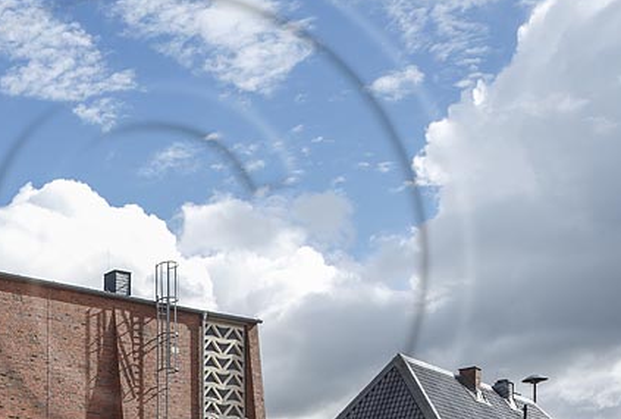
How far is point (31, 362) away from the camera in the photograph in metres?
50.6

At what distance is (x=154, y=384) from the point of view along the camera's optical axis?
5526 centimetres

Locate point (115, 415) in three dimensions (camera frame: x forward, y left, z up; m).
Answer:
(53.68, 7.57, -8.01)

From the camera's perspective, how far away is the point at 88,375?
5272 centimetres

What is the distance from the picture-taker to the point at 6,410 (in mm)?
49102

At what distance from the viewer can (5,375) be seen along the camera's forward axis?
49.7m

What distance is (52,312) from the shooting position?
51.9 metres

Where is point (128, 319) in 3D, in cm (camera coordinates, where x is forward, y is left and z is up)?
(5486, 719, -437)

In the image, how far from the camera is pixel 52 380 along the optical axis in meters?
51.1

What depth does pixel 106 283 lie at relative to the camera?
2218 inches

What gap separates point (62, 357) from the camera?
5180cm

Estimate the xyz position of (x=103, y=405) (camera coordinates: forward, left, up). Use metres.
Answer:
(53.21, 7.96, -7.54)

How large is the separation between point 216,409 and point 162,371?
3.34 metres
